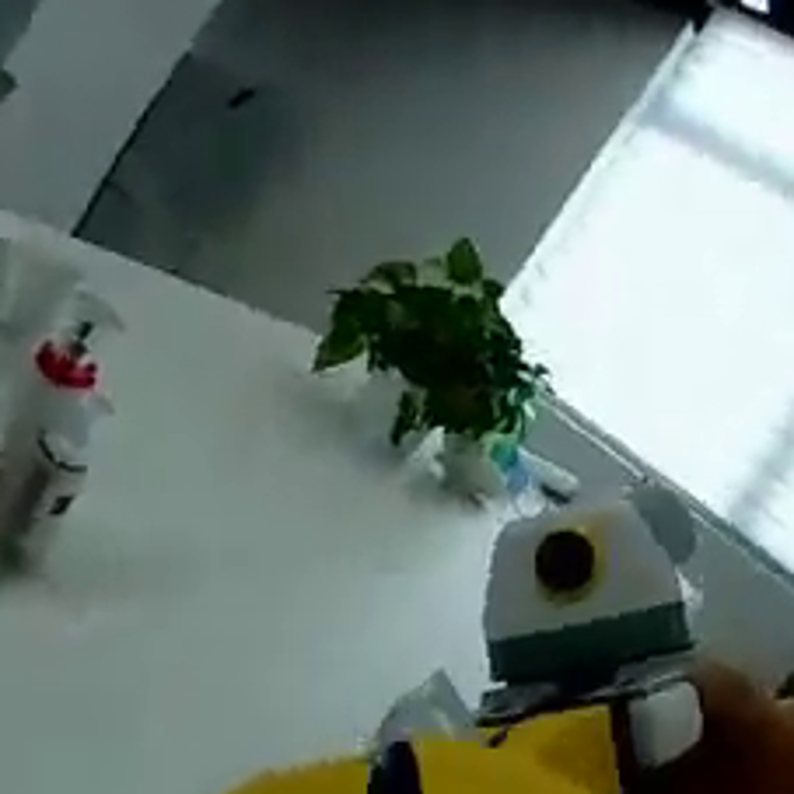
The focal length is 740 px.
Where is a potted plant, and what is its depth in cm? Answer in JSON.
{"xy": [424, 320], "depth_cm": 116.4}
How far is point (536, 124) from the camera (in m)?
2.751
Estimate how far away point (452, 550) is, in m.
0.992
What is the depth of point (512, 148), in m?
2.783
